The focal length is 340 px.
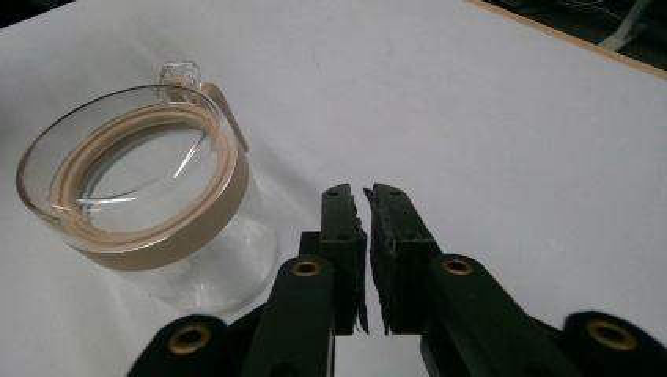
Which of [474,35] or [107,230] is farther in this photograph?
[474,35]

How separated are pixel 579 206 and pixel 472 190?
0.067 metres

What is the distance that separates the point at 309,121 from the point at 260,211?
0.089m

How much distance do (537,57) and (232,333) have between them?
1.157 ft

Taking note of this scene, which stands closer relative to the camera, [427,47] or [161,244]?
[161,244]

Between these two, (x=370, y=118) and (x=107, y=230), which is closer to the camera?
(x=107, y=230)

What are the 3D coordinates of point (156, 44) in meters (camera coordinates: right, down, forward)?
(-0.186, -0.152, 0.358)

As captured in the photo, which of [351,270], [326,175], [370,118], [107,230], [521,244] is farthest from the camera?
[370,118]

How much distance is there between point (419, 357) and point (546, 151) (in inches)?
6.86

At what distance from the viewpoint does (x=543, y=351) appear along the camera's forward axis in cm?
4.7

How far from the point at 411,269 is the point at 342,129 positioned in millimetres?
210

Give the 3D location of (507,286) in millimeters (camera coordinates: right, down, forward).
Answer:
(100, 57, 195)

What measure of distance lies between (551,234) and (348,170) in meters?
0.137

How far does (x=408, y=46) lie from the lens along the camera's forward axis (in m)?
0.330

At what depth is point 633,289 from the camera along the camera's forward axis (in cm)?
19.0

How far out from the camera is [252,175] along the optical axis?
0.253m

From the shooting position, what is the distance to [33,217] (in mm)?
245

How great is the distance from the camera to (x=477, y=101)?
28.0 centimetres

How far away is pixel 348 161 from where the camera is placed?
0.254 metres

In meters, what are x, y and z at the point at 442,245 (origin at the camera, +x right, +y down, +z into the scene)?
(0.068, 0.036, 0.211)

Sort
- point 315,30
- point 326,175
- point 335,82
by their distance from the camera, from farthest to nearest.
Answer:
point 315,30, point 335,82, point 326,175

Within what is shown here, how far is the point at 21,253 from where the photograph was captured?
0.746 ft

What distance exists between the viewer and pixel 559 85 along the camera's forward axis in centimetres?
28.6
